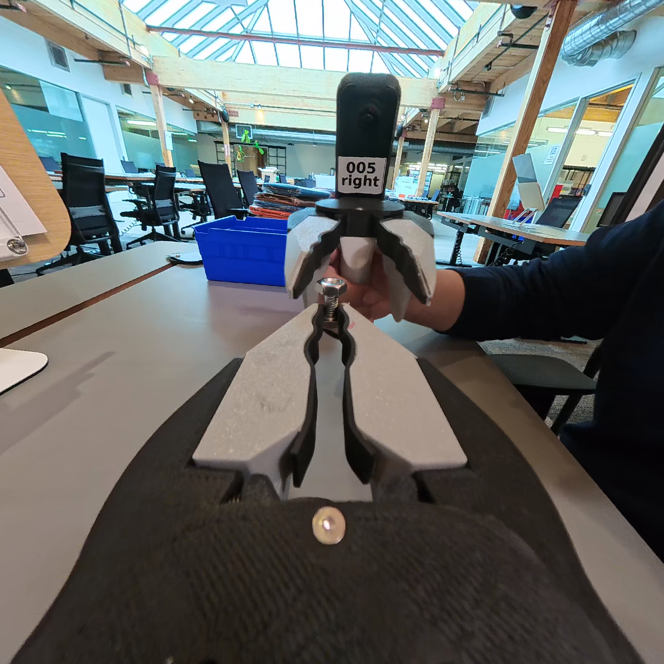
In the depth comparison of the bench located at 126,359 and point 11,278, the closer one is the bench located at 126,359.
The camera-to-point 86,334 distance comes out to 34.9 cm.
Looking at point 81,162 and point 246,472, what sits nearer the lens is point 246,472.
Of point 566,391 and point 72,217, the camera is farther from point 72,217.
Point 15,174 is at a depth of 24.5 cm.
